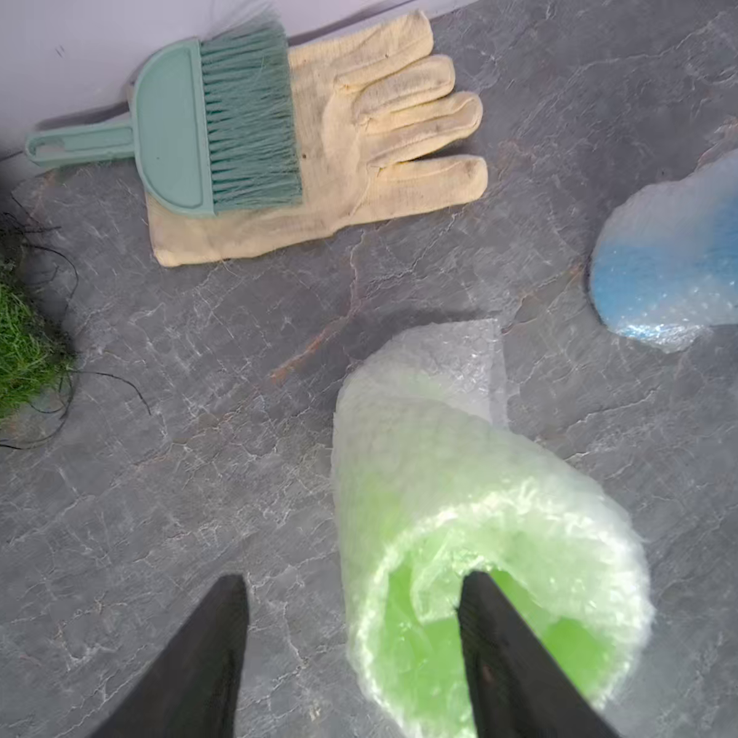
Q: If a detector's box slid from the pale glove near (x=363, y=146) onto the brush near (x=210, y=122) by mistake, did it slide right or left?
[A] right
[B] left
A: B
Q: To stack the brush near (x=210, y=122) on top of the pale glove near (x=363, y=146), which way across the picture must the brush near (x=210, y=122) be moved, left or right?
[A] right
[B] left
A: A
